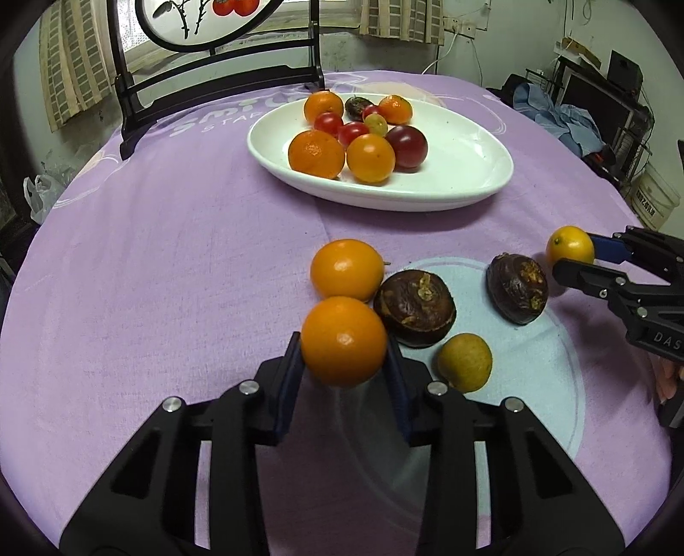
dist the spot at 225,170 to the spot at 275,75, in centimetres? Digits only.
25.9
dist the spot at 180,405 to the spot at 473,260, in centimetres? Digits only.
17.6
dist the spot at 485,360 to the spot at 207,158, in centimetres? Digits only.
29.1
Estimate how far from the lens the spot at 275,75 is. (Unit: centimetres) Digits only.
33.6
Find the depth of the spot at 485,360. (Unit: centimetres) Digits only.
10.1
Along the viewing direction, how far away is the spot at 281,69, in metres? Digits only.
0.332
